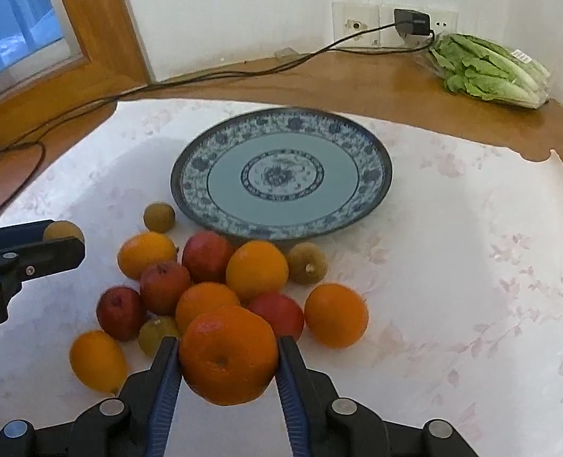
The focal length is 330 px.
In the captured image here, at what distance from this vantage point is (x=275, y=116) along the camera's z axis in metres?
0.316

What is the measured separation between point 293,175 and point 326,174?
0.026 metres

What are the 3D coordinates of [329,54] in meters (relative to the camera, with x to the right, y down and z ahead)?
(0.092, -0.305, 0.515)

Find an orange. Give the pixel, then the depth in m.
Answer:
(228, 355), 0.095 m

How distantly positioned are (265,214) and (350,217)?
0.061 meters

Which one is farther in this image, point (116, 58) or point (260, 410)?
point (116, 58)

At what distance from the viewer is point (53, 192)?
0.295 metres

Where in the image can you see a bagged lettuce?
(490, 70)

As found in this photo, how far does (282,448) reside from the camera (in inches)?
5.31

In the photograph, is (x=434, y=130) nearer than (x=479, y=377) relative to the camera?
No

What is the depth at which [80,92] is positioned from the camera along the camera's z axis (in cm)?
47.0

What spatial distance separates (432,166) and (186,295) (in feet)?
0.766

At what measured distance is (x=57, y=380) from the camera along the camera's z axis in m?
0.157

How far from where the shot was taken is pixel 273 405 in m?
0.151

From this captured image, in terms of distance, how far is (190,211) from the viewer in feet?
0.749

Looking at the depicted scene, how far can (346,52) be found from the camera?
51.7 cm

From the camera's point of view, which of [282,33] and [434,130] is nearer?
[434,130]

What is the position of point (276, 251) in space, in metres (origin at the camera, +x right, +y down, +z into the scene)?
(-0.003, 0.013, 0.183)

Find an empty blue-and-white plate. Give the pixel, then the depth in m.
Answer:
(281, 173), 0.268 m

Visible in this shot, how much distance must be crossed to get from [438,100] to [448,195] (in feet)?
0.712
